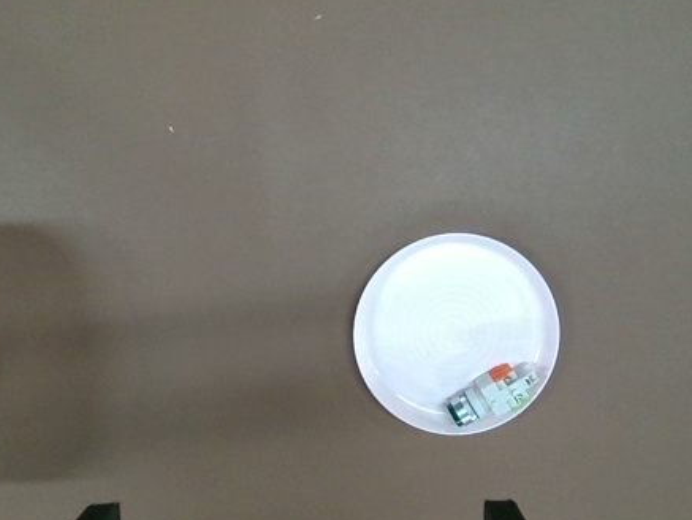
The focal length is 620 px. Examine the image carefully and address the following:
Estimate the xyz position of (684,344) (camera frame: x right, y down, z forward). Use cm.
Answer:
(30.9, 7.8, 55.4)

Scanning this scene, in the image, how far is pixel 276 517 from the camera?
0.59 metres

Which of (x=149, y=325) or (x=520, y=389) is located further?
(x=149, y=325)

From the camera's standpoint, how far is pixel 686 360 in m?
0.56

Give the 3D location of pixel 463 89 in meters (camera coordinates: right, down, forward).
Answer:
(0.104, -0.151, 0.552)

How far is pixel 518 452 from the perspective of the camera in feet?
1.87

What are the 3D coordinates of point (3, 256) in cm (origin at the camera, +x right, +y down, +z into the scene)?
(-33.0, -0.4, 58.8)

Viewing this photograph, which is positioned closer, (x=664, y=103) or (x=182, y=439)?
(x=664, y=103)

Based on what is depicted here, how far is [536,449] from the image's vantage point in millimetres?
568

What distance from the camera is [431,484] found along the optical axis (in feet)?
1.89

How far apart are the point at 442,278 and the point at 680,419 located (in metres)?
0.26

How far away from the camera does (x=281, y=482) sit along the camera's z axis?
58.6 centimetres

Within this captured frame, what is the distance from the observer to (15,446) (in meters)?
0.60

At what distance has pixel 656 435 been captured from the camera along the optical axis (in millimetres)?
561

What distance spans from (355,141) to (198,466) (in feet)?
1.13

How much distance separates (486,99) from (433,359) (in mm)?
239

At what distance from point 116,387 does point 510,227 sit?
0.40 meters

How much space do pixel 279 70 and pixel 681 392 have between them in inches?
18.55

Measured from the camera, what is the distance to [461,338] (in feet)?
1.85

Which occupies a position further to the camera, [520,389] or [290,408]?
[290,408]

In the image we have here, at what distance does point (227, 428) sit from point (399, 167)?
0.30 meters
